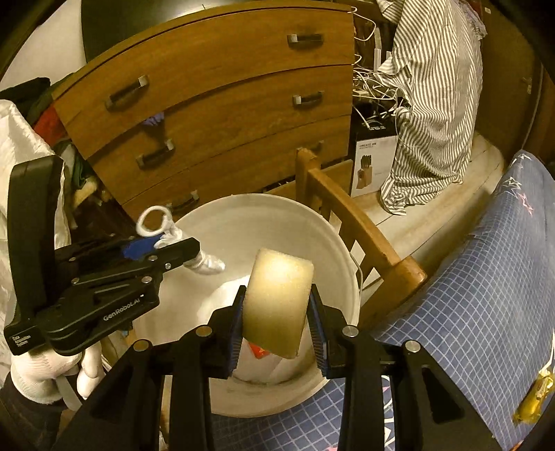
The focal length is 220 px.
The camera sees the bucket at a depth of 10 inches.
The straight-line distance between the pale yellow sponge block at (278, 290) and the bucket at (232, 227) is 6 inches.
